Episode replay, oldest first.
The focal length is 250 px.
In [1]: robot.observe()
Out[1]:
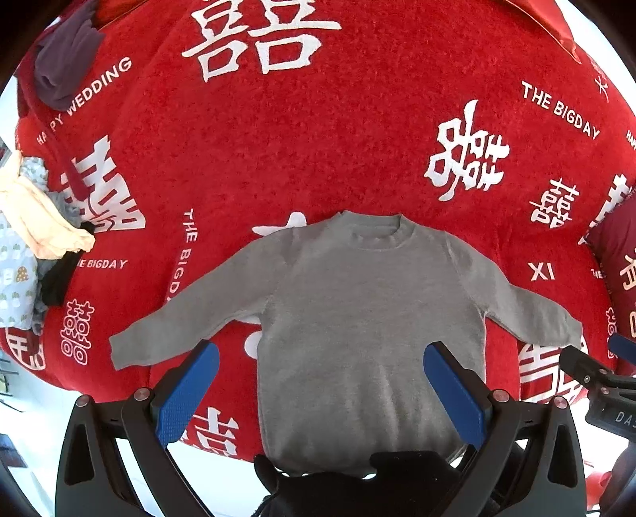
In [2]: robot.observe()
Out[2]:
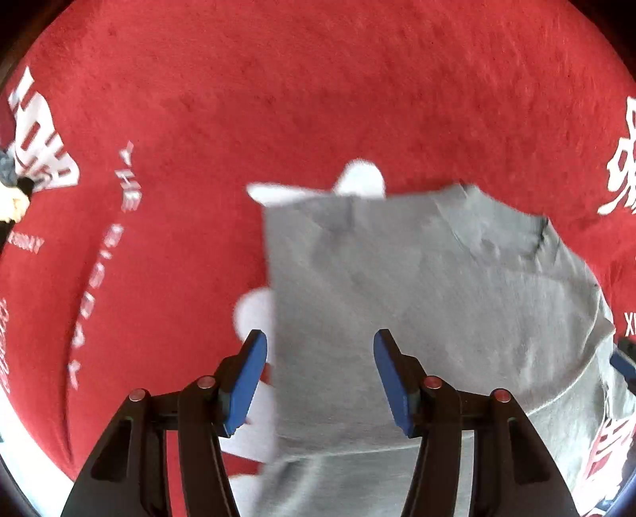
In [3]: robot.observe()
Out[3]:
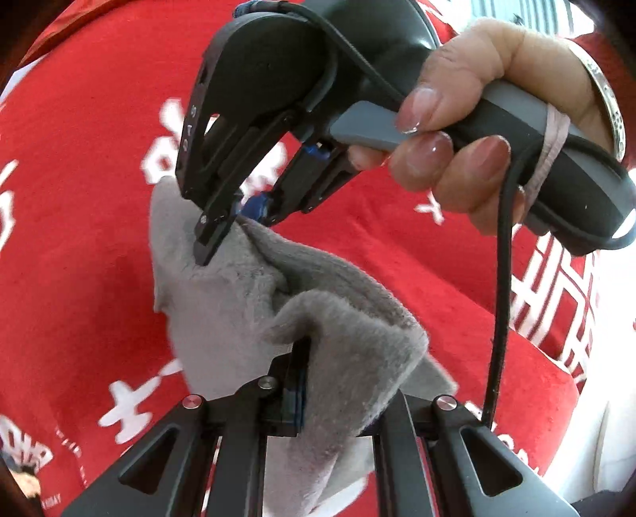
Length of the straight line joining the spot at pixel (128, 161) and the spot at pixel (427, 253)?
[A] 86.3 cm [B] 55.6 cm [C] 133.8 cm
B

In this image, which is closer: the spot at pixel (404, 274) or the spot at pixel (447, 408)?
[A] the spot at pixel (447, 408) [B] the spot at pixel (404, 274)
A

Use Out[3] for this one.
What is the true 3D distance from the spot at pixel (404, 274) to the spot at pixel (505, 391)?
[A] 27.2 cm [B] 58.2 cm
A

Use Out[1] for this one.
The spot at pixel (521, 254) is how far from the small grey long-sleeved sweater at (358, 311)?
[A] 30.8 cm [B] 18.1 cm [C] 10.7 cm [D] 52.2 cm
D

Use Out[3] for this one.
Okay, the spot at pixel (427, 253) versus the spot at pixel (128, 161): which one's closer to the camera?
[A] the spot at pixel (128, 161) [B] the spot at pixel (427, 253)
A

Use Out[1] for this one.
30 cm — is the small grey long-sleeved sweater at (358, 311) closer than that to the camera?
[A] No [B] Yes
A

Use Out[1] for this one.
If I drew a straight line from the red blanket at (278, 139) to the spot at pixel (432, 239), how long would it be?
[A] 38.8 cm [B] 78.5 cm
A

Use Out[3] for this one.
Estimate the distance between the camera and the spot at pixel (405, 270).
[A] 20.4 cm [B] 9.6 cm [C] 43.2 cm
C

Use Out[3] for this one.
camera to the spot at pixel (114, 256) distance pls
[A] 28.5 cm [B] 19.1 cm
A

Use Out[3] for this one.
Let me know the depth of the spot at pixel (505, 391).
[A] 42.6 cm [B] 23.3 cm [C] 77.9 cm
B

